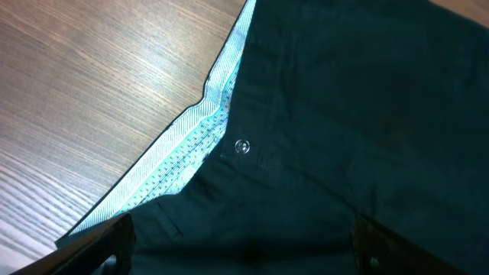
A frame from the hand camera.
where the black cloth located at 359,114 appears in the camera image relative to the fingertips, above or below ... Above.
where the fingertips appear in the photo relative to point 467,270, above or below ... Above.
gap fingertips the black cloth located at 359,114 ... 24 cm.
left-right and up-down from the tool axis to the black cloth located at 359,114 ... 13 cm to the right / 3 cm down.
